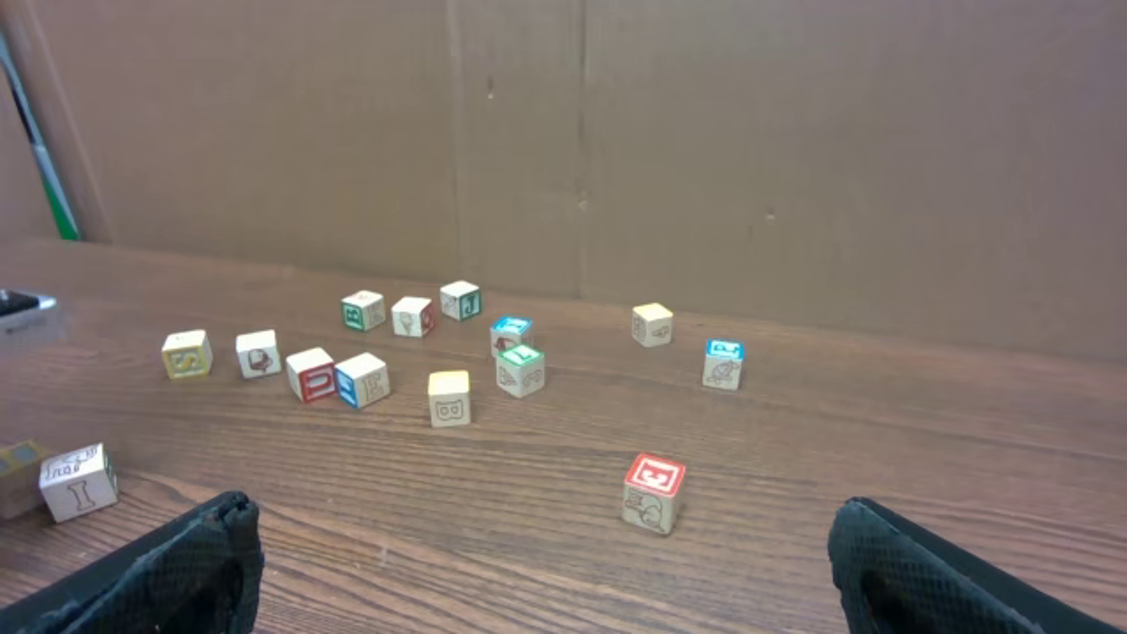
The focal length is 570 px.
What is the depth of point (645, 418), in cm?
44.4
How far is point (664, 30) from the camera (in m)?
0.524
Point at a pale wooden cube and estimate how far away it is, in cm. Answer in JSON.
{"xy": [76, 474], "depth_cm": 33.9}
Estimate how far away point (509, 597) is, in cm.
29.6
